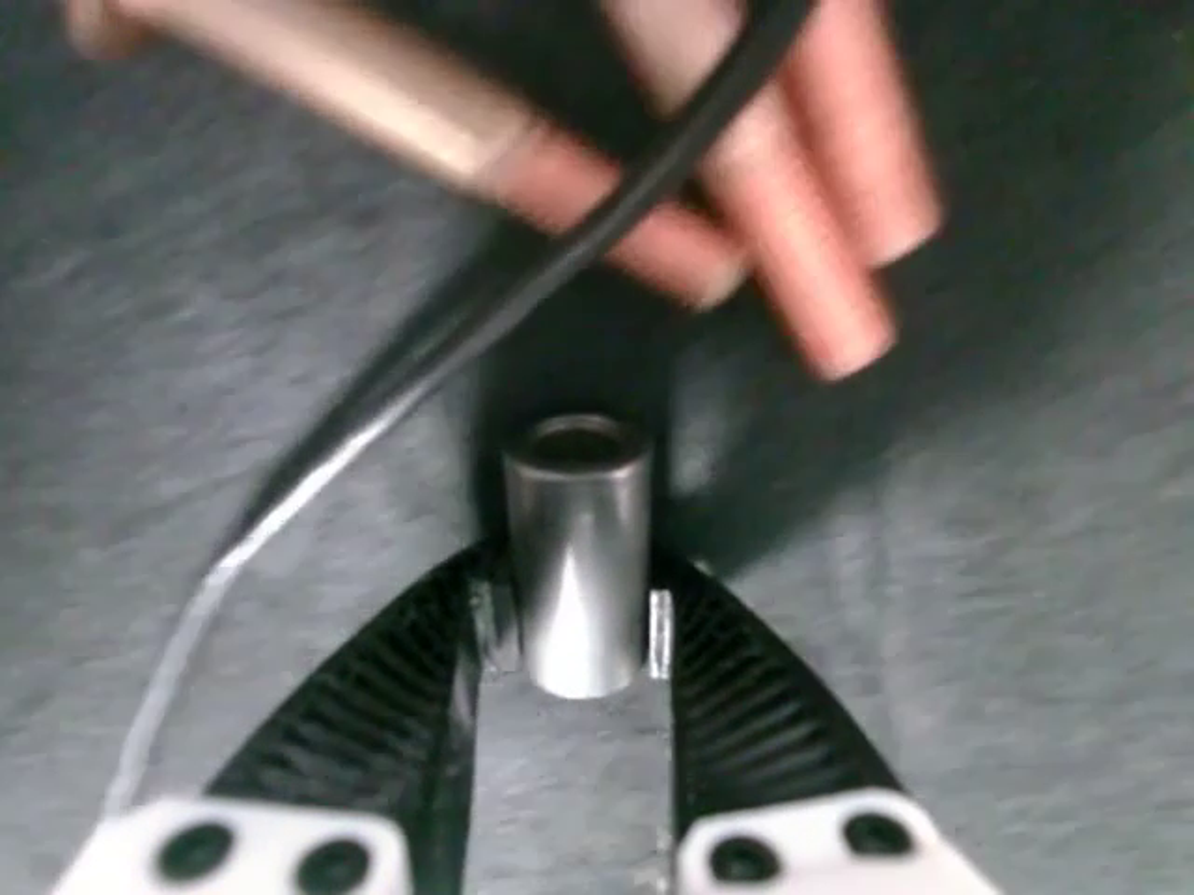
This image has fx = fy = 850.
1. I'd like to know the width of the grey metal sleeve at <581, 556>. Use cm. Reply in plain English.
The grey metal sleeve at <581, 556> measures 1.9 cm across.
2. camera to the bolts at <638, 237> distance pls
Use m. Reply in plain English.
From the lens, the bolts at <638, 237> is about 0.104 m away.
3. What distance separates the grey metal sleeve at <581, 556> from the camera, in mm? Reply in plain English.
In this image, the depth of the grey metal sleeve at <581, 556> is roughly 110 mm.
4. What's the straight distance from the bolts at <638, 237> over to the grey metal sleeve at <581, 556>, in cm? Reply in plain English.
Going straight from the bolts at <638, 237> to the grey metal sleeve at <581, 556> covers 4.1 cm.
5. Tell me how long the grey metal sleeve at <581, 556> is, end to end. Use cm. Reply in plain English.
The true length of the grey metal sleeve at <581, 556>, not its pixel size, is 4.0 cm.
